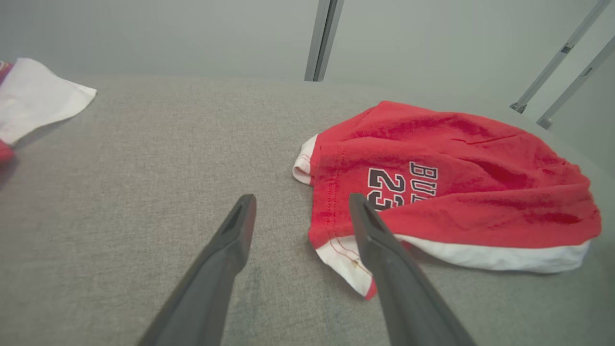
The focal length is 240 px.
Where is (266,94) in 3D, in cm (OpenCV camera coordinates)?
(-5.7, -12.3, 32.3)

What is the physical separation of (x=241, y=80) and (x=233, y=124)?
13.7cm

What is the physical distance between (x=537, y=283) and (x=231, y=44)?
690 mm

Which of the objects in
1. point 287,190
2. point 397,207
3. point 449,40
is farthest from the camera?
point 449,40

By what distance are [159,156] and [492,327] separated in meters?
0.29

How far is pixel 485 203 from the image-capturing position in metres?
0.19

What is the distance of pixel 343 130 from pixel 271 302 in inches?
6.61

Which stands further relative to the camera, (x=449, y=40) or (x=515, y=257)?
(x=449, y=40)

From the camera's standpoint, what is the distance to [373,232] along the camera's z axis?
85mm

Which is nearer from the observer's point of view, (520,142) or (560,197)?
(560,197)

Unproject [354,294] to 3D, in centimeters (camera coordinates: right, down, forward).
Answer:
(3.1, 7.4, 15.6)

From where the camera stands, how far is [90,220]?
5.99 inches

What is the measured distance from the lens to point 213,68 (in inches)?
23.65

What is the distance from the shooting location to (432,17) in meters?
0.67

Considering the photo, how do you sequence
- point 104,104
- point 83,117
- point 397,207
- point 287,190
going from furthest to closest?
point 104,104
point 83,117
point 287,190
point 397,207

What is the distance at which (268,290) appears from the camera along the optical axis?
147 mm

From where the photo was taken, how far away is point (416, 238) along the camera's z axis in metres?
0.17

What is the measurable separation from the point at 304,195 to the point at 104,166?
162 mm

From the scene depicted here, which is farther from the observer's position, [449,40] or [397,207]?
[449,40]

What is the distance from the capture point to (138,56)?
1.742 feet

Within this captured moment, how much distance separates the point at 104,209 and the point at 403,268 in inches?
7.54

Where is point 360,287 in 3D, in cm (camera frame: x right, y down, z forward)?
(3.4, 6.7, 15.3)

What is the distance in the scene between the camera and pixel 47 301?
119 mm
